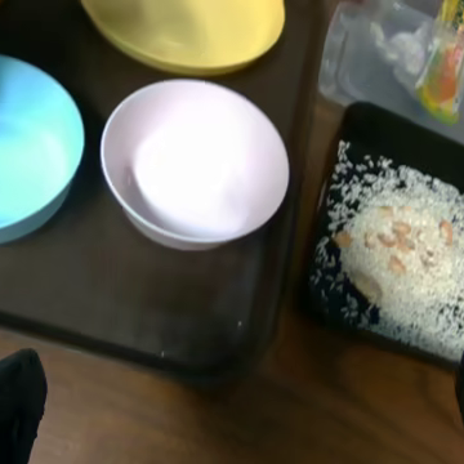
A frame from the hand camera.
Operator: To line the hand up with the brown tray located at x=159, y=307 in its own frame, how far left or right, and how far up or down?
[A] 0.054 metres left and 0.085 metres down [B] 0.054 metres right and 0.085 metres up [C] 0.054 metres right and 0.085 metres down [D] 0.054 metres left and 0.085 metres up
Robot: A
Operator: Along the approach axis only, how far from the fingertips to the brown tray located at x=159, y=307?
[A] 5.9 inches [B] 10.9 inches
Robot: A
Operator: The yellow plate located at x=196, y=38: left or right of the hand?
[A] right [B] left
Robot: B
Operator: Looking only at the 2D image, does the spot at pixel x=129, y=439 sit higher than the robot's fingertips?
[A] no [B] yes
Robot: A
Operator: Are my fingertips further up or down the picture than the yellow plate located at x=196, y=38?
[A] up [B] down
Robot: B
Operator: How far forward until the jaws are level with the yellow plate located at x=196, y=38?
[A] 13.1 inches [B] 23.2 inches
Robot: A
